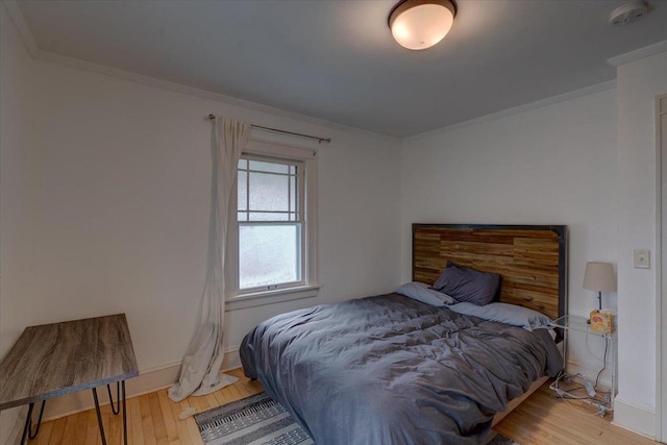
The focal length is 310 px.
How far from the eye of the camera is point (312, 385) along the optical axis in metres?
1.75

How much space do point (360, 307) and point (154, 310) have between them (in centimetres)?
177

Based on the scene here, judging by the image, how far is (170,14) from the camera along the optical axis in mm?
1715

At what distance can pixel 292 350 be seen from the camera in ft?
6.78

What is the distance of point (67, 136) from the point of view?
220 centimetres

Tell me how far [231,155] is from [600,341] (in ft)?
11.6

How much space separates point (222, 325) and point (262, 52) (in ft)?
7.20

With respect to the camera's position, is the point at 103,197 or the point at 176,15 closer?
the point at 176,15

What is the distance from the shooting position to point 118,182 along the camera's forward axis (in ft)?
7.79

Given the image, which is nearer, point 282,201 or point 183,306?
point 183,306

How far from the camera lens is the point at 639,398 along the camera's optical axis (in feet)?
6.68

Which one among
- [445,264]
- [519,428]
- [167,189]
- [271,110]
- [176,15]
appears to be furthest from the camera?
[445,264]

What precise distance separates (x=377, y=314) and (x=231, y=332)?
1.37m

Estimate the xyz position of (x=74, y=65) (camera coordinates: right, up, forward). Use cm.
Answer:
(-184, 112, 220)

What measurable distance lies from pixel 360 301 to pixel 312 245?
79cm

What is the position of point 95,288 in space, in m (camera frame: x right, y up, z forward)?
(-1.76, -0.48, 2.28)

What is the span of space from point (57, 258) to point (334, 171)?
8.38 ft

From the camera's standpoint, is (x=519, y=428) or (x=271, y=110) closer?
(x=519, y=428)

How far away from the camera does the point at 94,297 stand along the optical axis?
7.47ft

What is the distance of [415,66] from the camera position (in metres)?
2.26

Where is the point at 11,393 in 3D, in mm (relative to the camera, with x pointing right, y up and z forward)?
(-1266, -673, 1219)

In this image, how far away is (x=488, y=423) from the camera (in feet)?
5.57

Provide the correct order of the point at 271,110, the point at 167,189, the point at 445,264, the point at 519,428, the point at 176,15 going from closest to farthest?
1. the point at 176,15
2. the point at 519,428
3. the point at 167,189
4. the point at 271,110
5. the point at 445,264
